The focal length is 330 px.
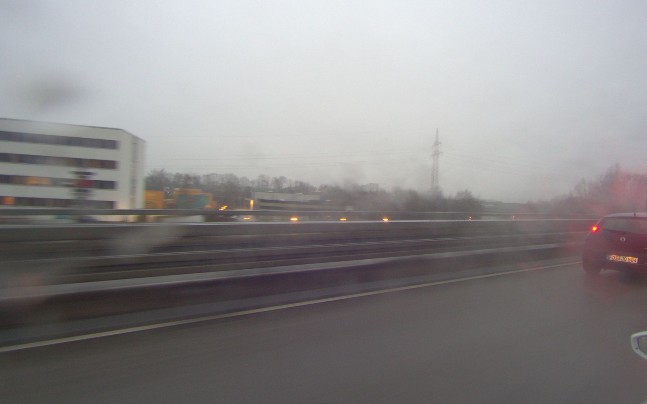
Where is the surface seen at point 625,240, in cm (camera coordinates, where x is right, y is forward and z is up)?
(549, 609, -63)

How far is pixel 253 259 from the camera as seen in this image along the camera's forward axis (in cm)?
567

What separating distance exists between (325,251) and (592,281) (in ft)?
16.8

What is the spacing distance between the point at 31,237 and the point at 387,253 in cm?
595

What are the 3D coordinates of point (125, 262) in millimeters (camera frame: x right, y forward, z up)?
(-2896, 4790, -808)

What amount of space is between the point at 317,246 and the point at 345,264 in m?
1.12

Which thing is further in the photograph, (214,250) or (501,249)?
(501,249)

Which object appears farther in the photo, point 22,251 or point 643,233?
point 643,233

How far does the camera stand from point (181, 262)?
16.6 feet

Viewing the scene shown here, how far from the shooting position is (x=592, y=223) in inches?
253

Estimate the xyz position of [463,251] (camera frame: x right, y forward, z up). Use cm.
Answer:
(376, 908, -125)

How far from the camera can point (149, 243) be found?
540 centimetres

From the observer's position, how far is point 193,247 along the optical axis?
19.0 ft

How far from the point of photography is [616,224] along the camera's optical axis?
6.28 m

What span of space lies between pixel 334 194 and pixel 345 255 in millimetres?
56870

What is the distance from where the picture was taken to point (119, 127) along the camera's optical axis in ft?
185

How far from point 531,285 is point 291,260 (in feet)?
14.9

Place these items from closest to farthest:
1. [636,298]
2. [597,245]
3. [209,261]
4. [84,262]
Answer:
[84,262] → [209,261] → [636,298] → [597,245]

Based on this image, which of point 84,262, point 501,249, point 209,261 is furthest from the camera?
point 501,249

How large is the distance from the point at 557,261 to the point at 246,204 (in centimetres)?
1037

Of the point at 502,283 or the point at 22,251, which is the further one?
the point at 502,283

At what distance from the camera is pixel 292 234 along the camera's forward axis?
6.43 meters

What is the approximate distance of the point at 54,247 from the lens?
15.7ft
